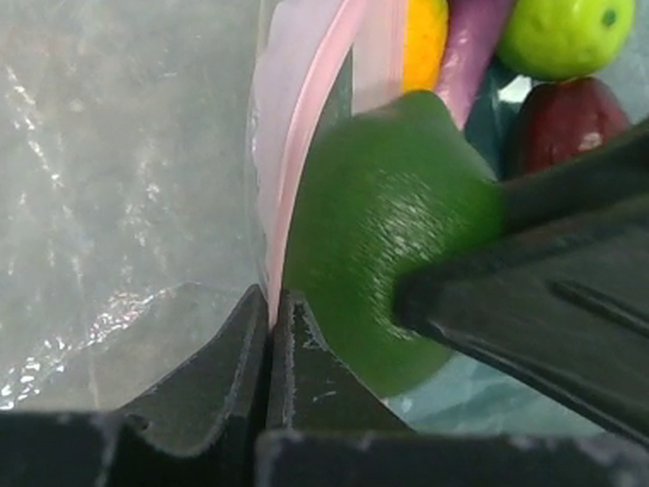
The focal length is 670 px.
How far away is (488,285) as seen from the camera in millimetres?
153

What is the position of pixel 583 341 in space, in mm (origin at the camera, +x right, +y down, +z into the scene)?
(58, 22, 150)

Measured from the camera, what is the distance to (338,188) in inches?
6.48

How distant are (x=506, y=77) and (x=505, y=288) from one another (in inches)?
12.30

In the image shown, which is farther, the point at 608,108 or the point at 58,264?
the point at 608,108

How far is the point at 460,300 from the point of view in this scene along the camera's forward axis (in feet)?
0.51

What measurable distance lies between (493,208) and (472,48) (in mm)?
201

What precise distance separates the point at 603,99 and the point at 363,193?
27.9cm

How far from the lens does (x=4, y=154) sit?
0.27 m

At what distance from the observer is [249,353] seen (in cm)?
10.3

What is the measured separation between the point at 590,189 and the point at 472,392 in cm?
25.1

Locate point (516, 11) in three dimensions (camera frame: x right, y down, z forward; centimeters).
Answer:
(10.8, -13.1, 37.4)

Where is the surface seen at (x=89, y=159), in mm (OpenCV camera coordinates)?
(-105, -38, 293)

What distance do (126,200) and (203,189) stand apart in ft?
0.12

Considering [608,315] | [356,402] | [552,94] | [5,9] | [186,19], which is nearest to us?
[356,402]

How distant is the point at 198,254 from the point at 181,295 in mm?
21

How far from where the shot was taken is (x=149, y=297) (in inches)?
12.21

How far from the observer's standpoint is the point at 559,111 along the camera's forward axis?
381mm

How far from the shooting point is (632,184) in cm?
19.5

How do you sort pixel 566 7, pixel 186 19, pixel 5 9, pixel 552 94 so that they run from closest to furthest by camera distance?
pixel 5 9, pixel 186 19, pixel 566 7, pixel 552 94

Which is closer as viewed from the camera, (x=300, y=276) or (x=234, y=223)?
(x=300, y=276)

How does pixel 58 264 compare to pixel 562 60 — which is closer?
pixel 58 264

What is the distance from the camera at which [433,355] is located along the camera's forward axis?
0.566 feet
